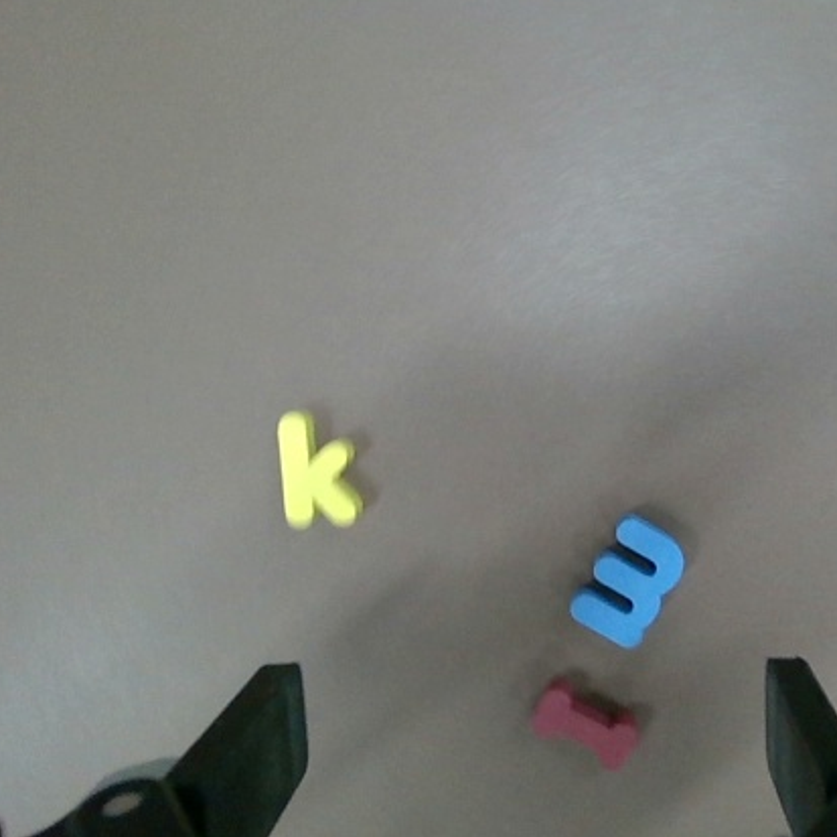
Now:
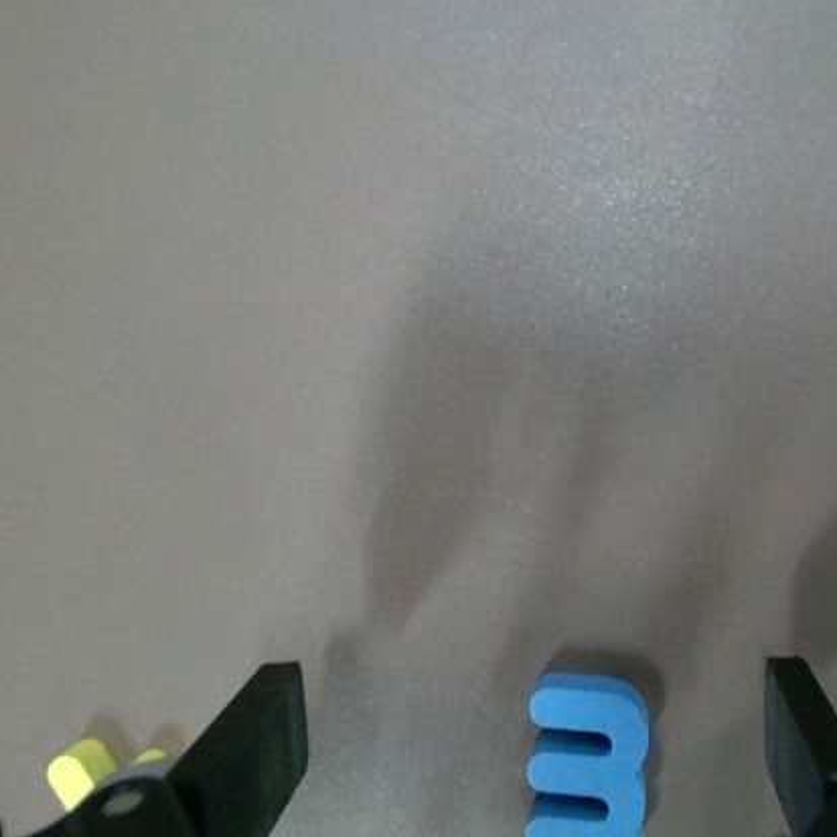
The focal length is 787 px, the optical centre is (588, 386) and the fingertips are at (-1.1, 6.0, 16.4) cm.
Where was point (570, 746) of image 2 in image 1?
[630, 562]
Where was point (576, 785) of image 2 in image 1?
[623, 586]
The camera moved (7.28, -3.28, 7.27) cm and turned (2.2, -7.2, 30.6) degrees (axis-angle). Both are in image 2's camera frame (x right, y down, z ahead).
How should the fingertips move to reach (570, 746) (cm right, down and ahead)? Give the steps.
In image 1: (630, 562)
Lens distortion: small
Corrected for the turn = (630, 562) rotated by (-2.2, 7.2, -30.6) degrees = (822, 523)
Parallax in x = 822 − 570 = 252 px
Pixels from centre = 822 − 588 = 234 px
Depth = (focal length × move right − pixels from centre × move ahead) / parallax = (787 × 7.28 − 234 × 7.27) / 252 = (5729.36 − 1701.18) / 252 = 4028.18 / 252 = 16.0 cm
Right of the camera = (x − centre x) × depth / focal length = (570 − 588) × 16.0 / 787 = -0.4 cm
Down from the camera = (y − centre y) × depth / focal length = (746 − 386) × 16.0 / 787 = 7.3 cm
Offset = (right, down, depth) − fingertips = (-0.4, 7.3, 16.0) − (-1.1, 6.0, 16.4) = (0.7, 1.3, -0.4) cm
Is that point where the fingertips would close? maybe
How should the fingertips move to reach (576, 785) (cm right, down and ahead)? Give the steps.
In image 1: (623, 586)
Lens distortion: small
Corrected for the turn = (623, 586) rotated by (-2.2, 7.2, -30.6) degrees = (828, 548)
Parallax in x = 828 − 576 = 252 px
Pixels from centre = 828 − 588 = 240 px
Depth = (focal length × move right − pixels from centre × move ahead) / parallax = (787 × 7.28 − 240 × 7.27) / 252 = (5729.36 − 1744.8) / 252 = 3984.56 / 252 = 15.8 cm
Right of the camera = (x − centre x) × depth / focal length = (576 − 588) × 15.8 / 787 = -0.2 cm
Down from the camera = (y − centre y) × depth / focal length = (785 − 386) × 15.8 / 787 = 8.0 cm
Offset = (right, down, depth) − fingertips = (-0.2, 8.0, 15.8) − (-1.1, 6.0, 16.4) = (0.9, 2.0, -0.6) cm
Is that point where the fingertips would close? no
